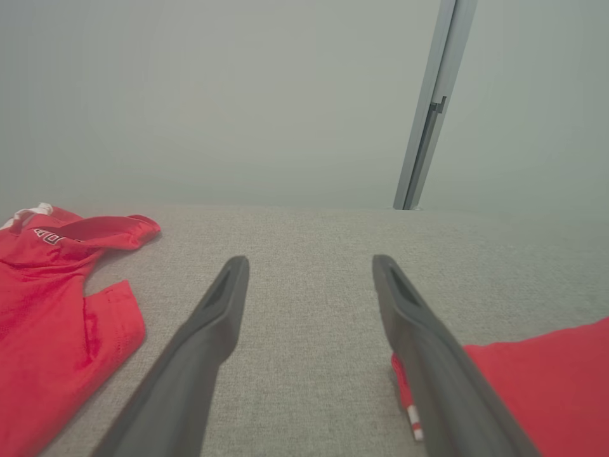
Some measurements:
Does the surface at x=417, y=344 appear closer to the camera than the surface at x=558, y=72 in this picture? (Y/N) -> Y
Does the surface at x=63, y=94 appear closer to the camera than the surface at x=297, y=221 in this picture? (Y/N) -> N
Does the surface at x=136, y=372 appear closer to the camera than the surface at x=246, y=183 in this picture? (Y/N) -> Y
